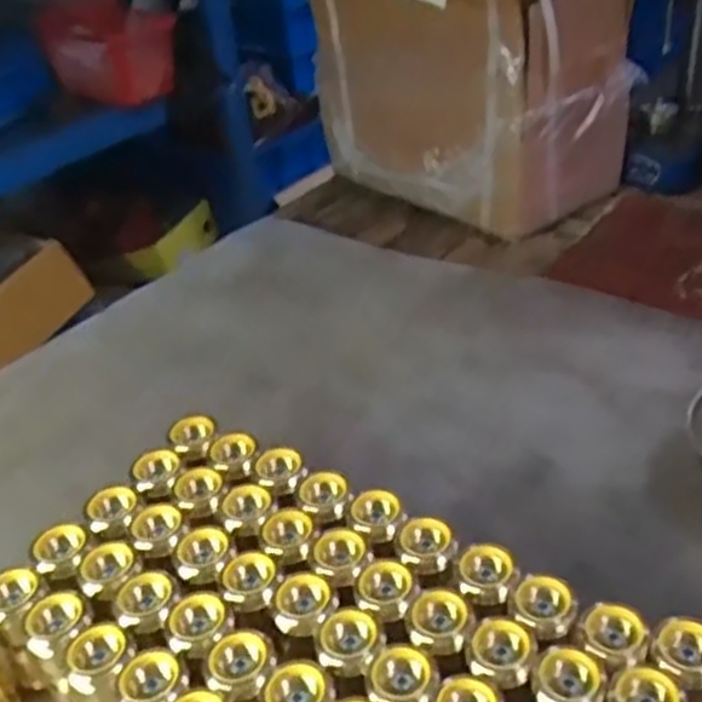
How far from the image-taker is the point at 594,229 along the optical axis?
2.577 feet

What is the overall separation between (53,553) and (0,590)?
0.030 meters

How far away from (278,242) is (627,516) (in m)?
0.453

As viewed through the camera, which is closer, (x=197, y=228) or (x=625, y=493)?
(x=625, y=493)

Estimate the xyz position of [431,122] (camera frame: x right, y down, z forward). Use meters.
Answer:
(0.078, -0.219, 0.823)

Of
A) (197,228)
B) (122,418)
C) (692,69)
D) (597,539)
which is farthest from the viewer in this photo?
(197,228)

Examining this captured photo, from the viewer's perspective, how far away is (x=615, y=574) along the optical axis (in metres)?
0.463

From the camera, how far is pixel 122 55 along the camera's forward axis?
4.290ft

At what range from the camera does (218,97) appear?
1.476 metres

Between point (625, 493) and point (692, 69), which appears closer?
point (625, 493)

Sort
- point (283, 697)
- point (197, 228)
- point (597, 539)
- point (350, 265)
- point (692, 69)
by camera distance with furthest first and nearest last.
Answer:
point (197, 228) > point (692, 69) > point (350, 265) > point (597, 539) > point (283, 697)

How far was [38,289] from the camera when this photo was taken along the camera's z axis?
131.1 centimetres

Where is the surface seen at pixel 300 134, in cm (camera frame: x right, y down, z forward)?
(-9.7, -42.3, 169.2)

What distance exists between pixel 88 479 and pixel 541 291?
1.255 ft

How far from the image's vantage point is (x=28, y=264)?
130.8cm

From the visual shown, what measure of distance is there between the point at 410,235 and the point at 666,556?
480 mm

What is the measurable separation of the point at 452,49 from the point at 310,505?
0.477 meters

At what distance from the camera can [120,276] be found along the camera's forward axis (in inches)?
68.20

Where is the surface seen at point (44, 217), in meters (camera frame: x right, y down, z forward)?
(-0.577, -0.253, 1.671)

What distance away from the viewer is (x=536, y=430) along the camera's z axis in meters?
0.574

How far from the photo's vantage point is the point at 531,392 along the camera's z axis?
1.987 ft

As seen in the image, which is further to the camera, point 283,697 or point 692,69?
point 692,69

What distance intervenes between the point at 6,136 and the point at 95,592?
0.922 metres
